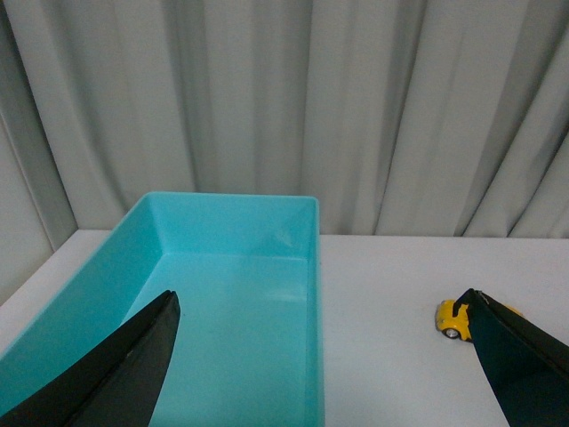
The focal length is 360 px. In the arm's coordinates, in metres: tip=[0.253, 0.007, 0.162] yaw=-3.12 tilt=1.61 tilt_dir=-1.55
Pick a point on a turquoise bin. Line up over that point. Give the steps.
Turquoise bin: pixel (237, 257)
Going straight down, the gripper lands: below the image
Error right in the image ~ -0.070 m
Error up in the image ~ 0.362 m
Image right, in the arm's axes = (cos(yaw), sin(yaw)) = (cos(-3.12), sin(-3.12)) = (-1.000, -0.022)
Image up, in the arm's axes = (-sin(yaw), cos(yaw)) = (0.022, -1.000)
Move = error right * image right + error up * image up = -0.070 * (-1.000, -0.022) + 0.362 * (0.022, -1.000) = (0.078, -0.360) m
New position = tip + move = (0.253, 0.007) + (0.078, -0.360) = (0.331, -0.353) m
Distance to move = sqrt(0.078**2 + (-0.360)**2) = 0.368 m
Lined up already (within 0.02 m)? 0.368 >= 0.02, so no
